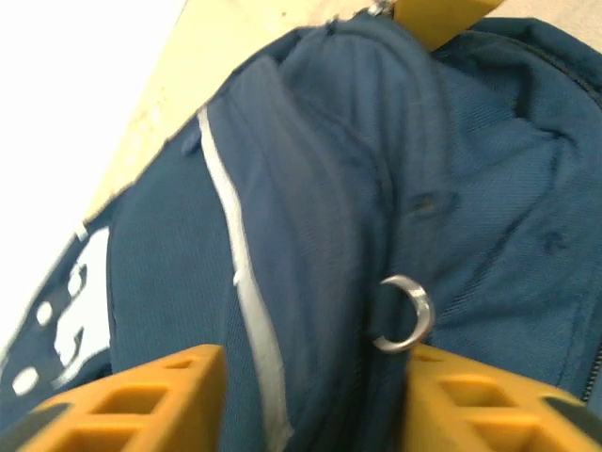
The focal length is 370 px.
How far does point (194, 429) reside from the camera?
0.072m

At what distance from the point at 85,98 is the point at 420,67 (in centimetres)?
59.0

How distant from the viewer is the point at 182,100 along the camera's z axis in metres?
0.475

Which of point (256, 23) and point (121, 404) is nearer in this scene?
point (121, 404)

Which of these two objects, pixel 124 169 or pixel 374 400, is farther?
pixel 124 169

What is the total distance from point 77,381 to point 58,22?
1.732ft

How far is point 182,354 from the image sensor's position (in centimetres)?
8.5

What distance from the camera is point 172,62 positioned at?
536 millimetres

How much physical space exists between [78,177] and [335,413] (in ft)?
1.936

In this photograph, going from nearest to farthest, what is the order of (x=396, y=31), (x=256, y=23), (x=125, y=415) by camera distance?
1. (x=125, y=415)
2. (x=396, y=31)
3. (x=256, y=23)

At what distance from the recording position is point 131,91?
1.920ft

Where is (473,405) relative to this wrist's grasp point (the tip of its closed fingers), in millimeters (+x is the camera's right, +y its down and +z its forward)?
(33, 1, -20)

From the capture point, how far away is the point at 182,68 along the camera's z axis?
511mm

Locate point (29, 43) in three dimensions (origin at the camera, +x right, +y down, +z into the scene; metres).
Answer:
(-0.357, -0.242, 0.487)

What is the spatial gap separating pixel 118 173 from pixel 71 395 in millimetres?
479

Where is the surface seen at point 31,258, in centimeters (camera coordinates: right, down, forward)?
(-36.9, 4.5, 50.6)

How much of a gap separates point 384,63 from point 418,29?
0.74 inches

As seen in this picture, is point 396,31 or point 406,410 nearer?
point 406,410

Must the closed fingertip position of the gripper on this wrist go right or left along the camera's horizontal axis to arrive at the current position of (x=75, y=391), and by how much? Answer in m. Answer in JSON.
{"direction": "left", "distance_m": 0.044}

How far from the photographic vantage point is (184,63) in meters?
0.513

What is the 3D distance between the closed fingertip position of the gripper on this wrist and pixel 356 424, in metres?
0.019

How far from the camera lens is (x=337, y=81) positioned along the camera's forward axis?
0.119 m

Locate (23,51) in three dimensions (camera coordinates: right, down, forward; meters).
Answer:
(-0.361, -0.230, 0.481)

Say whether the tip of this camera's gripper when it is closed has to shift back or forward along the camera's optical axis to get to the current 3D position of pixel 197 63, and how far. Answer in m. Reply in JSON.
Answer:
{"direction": "forward", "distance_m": 0.400}

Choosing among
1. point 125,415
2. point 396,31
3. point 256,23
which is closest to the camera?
point 125,415

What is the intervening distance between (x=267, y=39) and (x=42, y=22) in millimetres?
328

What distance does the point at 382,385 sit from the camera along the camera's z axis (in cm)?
7.8
